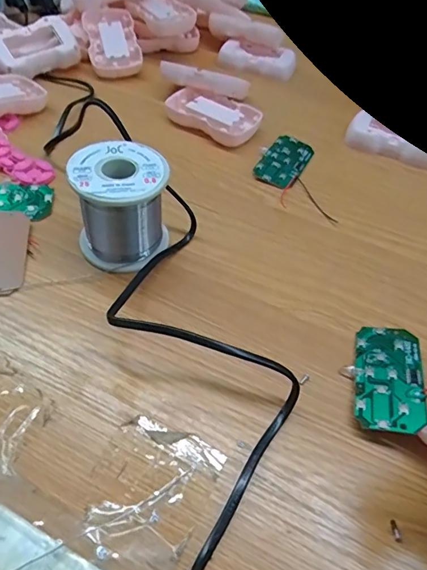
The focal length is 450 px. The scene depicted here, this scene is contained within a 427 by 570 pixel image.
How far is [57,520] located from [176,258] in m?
0.18

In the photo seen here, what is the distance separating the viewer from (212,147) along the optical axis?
42.4 centimetres

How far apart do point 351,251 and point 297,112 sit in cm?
20.7

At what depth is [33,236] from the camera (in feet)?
1.07

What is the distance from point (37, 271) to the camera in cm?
30.7

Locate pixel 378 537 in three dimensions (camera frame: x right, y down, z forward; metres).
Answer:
(0.079, 0.121, 0.215)

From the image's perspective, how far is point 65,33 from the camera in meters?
0.48

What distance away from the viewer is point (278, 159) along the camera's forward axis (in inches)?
16.03

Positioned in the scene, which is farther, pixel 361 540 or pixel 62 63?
pixel 62 63

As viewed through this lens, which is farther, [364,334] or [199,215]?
[199,215]

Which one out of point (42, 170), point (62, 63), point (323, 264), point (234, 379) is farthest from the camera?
point (62, 63)

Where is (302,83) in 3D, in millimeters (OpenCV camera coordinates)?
(102, -230, 517)

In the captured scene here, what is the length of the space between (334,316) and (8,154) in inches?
11.49

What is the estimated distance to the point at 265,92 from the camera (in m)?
0.49

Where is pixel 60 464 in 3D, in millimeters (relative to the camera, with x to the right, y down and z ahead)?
(-76, 90, 225)

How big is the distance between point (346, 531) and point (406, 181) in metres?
0.30

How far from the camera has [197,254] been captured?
330 mm

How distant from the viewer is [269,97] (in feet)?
1.61

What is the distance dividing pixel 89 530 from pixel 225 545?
6.3 cm

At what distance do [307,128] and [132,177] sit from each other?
0.25m

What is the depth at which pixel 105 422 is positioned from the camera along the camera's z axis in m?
0.24

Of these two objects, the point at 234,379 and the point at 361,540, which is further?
the point at 234,379

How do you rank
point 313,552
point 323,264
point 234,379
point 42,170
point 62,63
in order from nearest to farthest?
point 313,552
point 234,379
point 323,264
point 42,170
point 62,63
